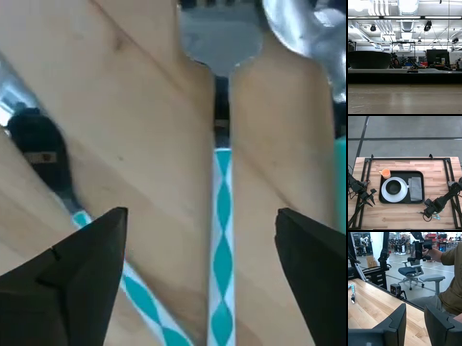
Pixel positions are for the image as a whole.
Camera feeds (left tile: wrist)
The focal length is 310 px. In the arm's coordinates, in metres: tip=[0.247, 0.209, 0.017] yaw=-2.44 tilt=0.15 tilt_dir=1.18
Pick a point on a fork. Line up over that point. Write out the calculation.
Fork: at (220, 192)
Where the gripper would land: (211, 191)
Gap right in the picture ≈ 0.004 m
Gap up in the picture ≈ 0.000 m
Picture right, in the arm's axes = (cos(yaw), sin(yaw)) = (cos(-2.44), sin(-2.44)) = (-0.764, -0.645)
Picture up, in the arm's axes = (-sin(yaw), cos(yaw)) = (0.645, -0.764)
Move = gap right × picture right + gap up × picture up = 0.004 × (-0.764, -0.645) + 0.000 × (0.645, -0.764) = (-0.003, -0.003) m
Goal = tip + move = (0.247, 0.209) + (-0.003, -0.003) = (0.244, 0.206) m
Length of the move = √((-0.003)² + (-0.003)²) = 0.004 m
Lined up to begin with (within 0.02 m)? 0.004 < 0.02, so yes
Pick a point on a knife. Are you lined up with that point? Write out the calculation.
Knife: at (16, 106)
Where the gripper would land: (211, 191)
Gap right in the picture ≈ -0.081 m
Gap up in the picture ≈ 0.034 m
Picture right, in the arm's axes = (cos(yaw), sin(yaw)) = (cos(-2.44), sin(-2.44)) = (-0.764, -0.645)
Picture up, in the arm's axes = (-sin(yaw), cos(yaw)) = (0.645, -0.764)
Move = gap right × picture right + gap up × picture up = -0.081 × (-0.764, -0.645) + 0.034 × (0.645, -0.764) = (0.084, 0.026) m
Goal = tip + move = (0.247, 0.209) + (0.084, 0.026) = (0.331, 0.235) m
Length of the move = √(0.084² + 0.026²) = 0.088 m
Lined up (within 0.02 m)? 0.088 ≥ 0.02, so no
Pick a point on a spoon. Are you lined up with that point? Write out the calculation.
Spoon: at (343, 106)
Where the gripper would land: (211, 191)
Gap right in the picture ≈ 0.047 m
Gap up in the picture ≈ 0.037 m
Picture right, in the arm's axes = (cos(yaw), sin(yaw)) = (cos(-2.44), sin(-2.44)) = (-0.764, -0.645)
Picture up, in the arm's axes = (-sin(yaw), cos(yaw)) = (0.645, -0.764)
Move = gap right × picture right + gap up × picture up = 0.047 × (-0.764, -0.645) + 0.037 × (0.645, -0.764) = (-0.012, -0.059) m
Goal = tip + move = (0.247, 0.209) + (-0.012, -0.059) = (0.235, 0.150) m
Length of the move = √((-0.012)² + (-0.059)²) = 0.060 m
Lined up (within 0.02 m)? 0.060 ≥ 0.02, so no
